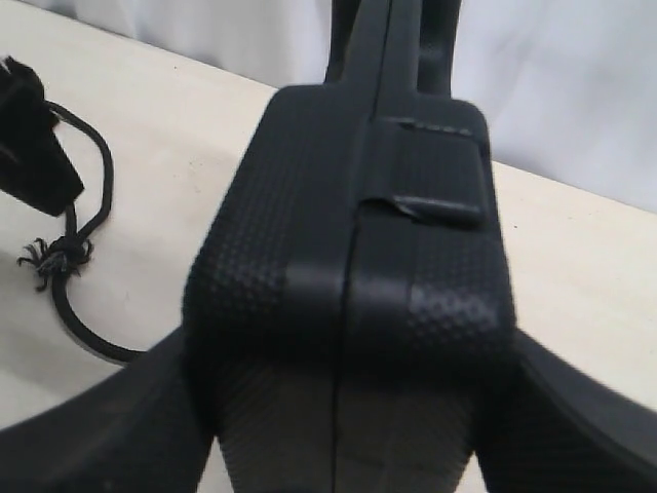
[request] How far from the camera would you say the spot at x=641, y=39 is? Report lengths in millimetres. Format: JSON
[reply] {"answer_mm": 423}
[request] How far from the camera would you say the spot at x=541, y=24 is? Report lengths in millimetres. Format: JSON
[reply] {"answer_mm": 439}
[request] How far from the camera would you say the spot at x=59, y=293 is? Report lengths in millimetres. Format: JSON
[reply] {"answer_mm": 326}
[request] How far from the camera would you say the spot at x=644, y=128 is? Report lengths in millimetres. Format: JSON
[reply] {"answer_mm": 474}
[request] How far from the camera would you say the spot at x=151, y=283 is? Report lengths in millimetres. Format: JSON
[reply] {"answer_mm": 347}
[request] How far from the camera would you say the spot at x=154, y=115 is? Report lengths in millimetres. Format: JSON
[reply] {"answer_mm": 473}
